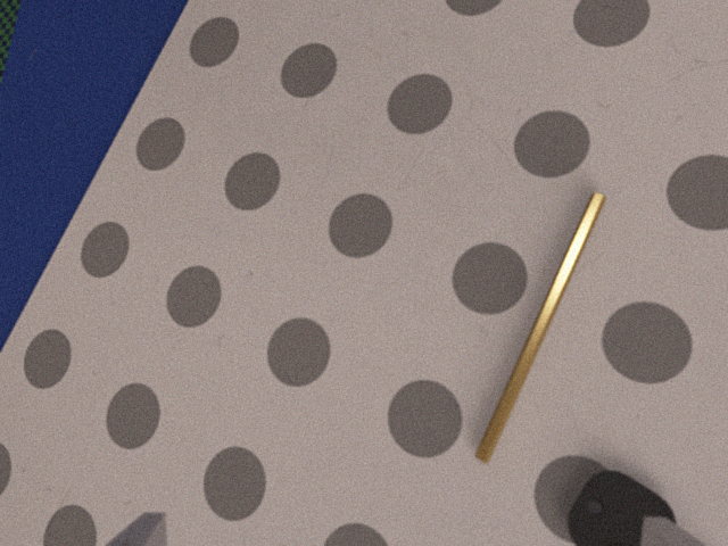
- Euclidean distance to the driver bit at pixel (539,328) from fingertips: 77mm
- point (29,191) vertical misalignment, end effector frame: up 50mm
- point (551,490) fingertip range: 66mm
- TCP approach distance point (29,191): 152mm
